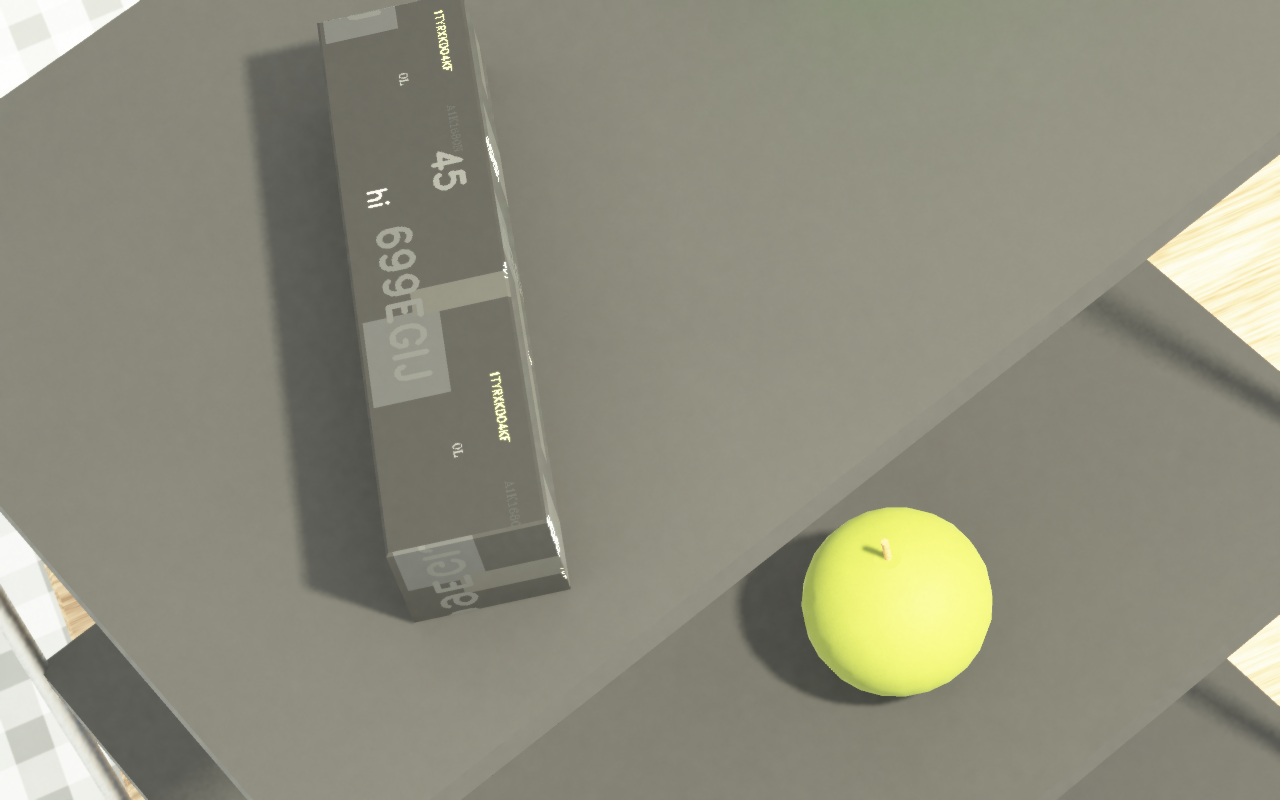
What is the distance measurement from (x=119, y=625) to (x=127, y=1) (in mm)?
1735

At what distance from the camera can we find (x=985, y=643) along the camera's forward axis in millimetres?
1249

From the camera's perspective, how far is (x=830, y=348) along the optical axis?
1014mm

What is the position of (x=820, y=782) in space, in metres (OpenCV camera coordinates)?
(0.061, 0.128, 1.231)

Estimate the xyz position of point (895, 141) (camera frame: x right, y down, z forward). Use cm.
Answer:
(7.3, -7.4, 104.9)

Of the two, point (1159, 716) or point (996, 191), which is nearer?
point (996, 191)

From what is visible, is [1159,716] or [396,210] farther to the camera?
[1159,716]

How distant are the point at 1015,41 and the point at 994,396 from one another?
263 millimetres

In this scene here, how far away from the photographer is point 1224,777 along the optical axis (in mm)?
1492

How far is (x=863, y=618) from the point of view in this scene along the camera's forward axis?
1.202m

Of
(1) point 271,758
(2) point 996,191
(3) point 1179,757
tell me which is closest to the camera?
(1) point 271,758

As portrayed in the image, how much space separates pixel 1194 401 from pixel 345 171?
0.385 m

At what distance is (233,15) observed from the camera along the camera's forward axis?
111.5 centimetres

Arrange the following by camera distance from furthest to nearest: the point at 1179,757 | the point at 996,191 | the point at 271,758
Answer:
the point at 1179,757, the point at 996,191, the point at 271,758

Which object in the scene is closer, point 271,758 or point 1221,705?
point 271,758

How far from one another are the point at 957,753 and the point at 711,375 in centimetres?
26.2

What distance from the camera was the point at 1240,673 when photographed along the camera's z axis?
4.974 feet

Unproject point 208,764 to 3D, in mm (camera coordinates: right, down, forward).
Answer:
(-150, 127, 1273)

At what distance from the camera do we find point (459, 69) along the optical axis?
41.04 inches

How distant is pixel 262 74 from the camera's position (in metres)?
1.101

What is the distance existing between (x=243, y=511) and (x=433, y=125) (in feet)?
0.397

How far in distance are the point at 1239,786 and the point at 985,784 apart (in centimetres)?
29.9

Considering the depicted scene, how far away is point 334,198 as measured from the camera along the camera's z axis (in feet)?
3.513
